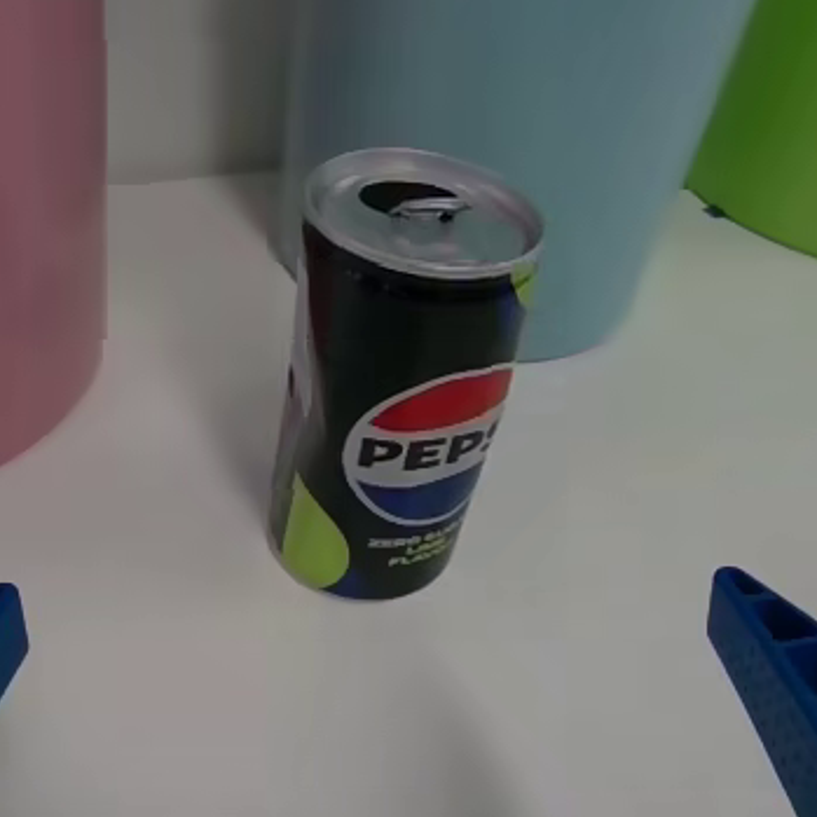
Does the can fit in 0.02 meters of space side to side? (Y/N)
N
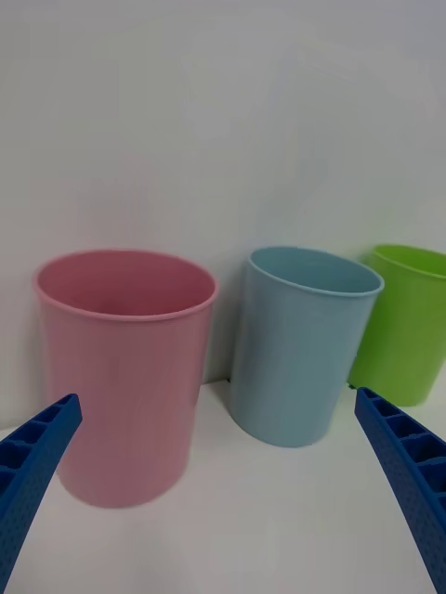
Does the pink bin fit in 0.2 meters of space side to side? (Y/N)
Y
